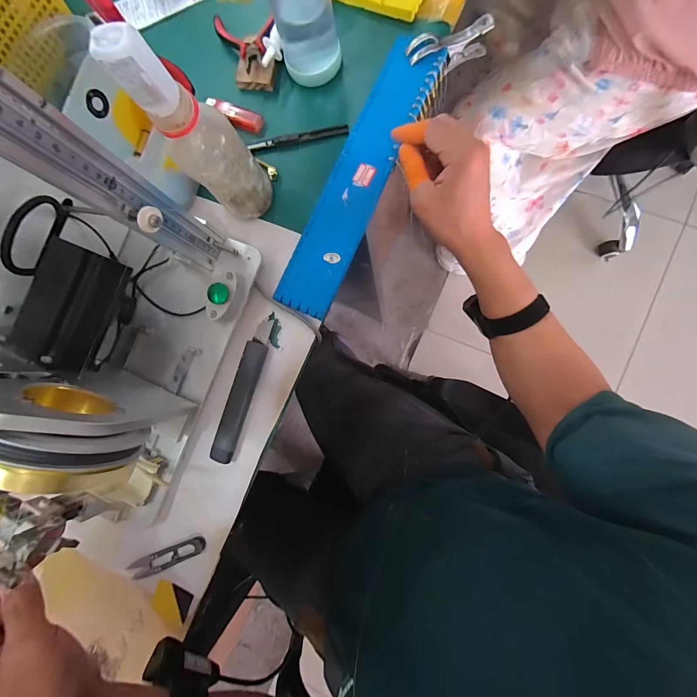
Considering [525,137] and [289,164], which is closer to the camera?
[289,164]

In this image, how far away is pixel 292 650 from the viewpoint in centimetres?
53.6

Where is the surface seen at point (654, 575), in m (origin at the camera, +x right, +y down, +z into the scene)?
(0.164, 0.122, 0.179)

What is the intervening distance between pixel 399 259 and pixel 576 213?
1.824ft

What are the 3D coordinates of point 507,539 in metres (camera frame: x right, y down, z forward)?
(0.127, 0.152, 0.265)

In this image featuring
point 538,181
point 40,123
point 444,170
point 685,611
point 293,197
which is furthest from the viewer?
point 538,181

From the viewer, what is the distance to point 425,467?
0.511 metres

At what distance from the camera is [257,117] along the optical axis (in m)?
0.414

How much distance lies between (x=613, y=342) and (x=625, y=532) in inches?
42.74

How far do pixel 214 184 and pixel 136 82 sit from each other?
9.8 centimetres

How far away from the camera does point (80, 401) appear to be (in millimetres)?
279

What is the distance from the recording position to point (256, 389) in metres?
0.397

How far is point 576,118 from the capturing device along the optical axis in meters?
0.637

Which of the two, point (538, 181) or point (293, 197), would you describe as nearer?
point (293, 197)

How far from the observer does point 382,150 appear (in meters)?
0.385

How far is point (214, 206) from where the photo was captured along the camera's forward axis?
43.4 cm

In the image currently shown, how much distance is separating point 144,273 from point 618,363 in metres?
1.277

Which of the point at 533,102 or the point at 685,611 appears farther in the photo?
the point at 533,102

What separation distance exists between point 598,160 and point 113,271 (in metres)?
0.882

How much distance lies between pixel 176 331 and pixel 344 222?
0.238 m

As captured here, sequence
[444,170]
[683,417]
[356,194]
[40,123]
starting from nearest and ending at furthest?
[40,123] → [444,170] → [356,194] → [683,417]

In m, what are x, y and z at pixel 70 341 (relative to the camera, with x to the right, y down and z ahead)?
(-0.262, -0.007, 0.315)

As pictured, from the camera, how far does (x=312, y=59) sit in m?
0.395
